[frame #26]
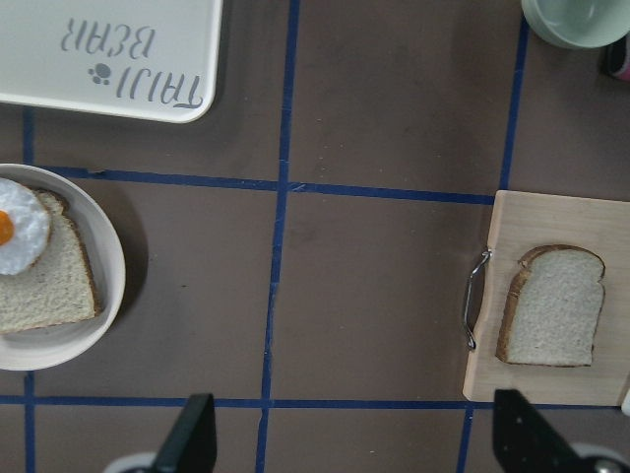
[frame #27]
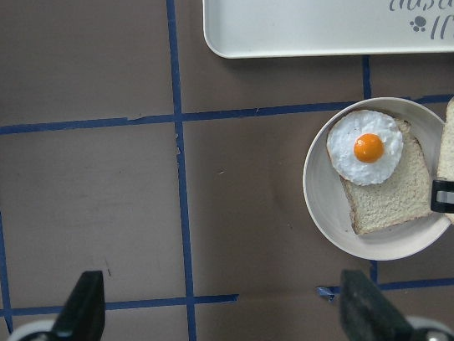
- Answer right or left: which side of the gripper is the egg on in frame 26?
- left
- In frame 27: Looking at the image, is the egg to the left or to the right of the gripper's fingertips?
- right
